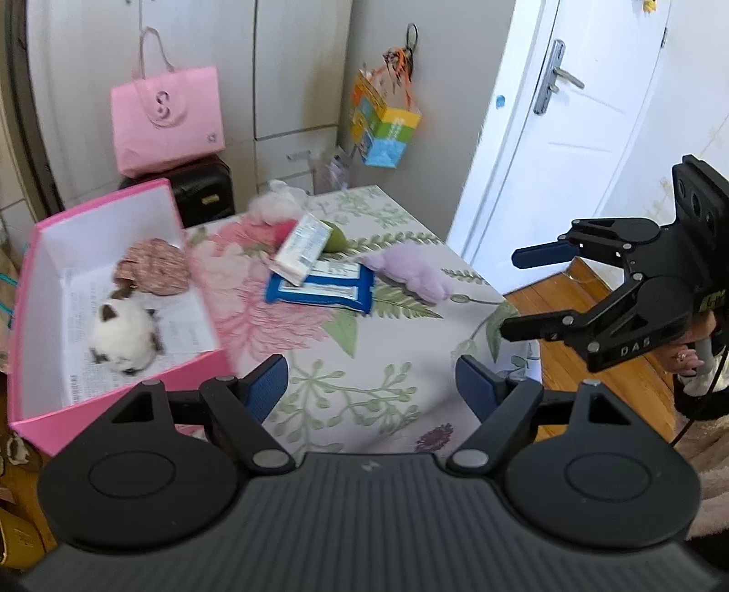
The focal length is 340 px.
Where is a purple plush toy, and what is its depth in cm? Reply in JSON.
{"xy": [403, 264], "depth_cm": 42.4}
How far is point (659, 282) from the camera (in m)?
0.157
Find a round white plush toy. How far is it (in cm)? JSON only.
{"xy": [125, 344], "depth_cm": 25.7}
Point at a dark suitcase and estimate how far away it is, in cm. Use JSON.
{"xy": [201, 183], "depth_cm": 82.1}
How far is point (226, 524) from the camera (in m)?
0.041
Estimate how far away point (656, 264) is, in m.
0.169
